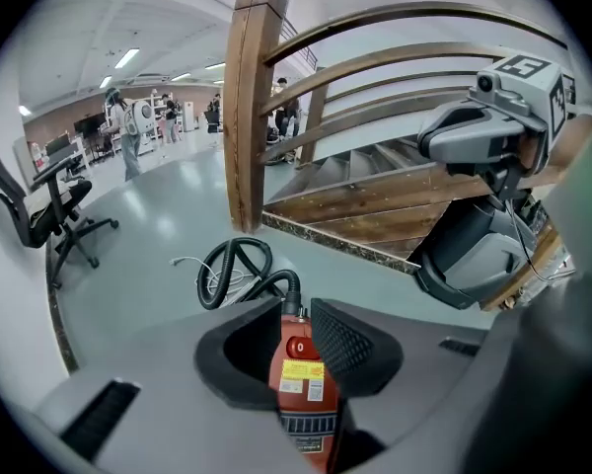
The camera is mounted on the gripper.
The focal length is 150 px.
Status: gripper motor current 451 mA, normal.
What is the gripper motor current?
The gripper motor current is 451 mA.
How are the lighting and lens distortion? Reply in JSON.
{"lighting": "bright indoor ceiling lights", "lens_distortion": "strong fisheye"}
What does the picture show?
A wide-angle view of a gripper around a red device in a bright indoor workspace with a wooden-railed staircase.
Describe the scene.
A gripper holds a red device with a black hose or cable attached, above a grey-green floor. Behind it are a wooden post and railings beside a staircase, with a grey and white robotic device on the right. On the left are an office chair and, further back, people standing in a bright, open workspace.
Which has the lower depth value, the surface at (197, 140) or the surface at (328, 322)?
the surface at (328, 322)
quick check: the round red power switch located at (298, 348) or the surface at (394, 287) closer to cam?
the round red power switch located at (298, 348)
